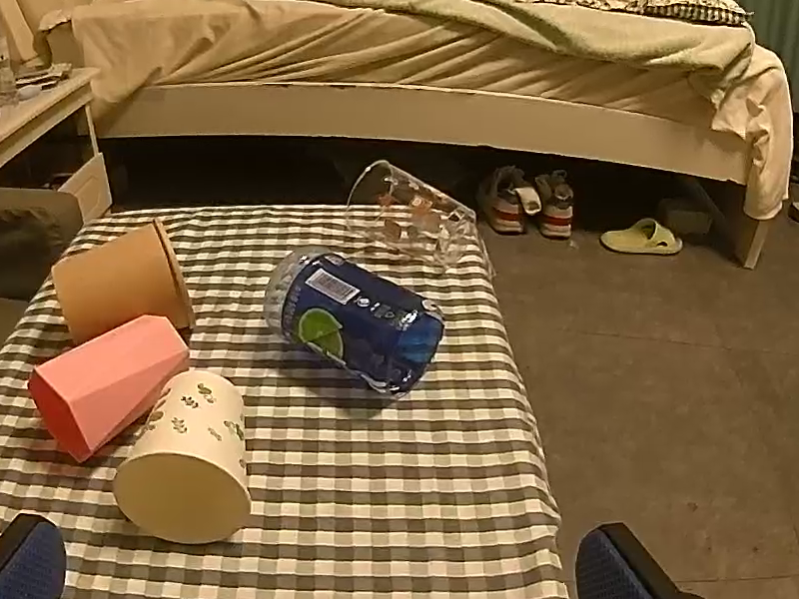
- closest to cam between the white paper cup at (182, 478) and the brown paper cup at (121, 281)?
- The white paper cup, it seems.
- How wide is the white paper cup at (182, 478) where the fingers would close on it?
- It measures about 6.2cm.
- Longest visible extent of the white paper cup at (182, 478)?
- Looks like 9.4cm.
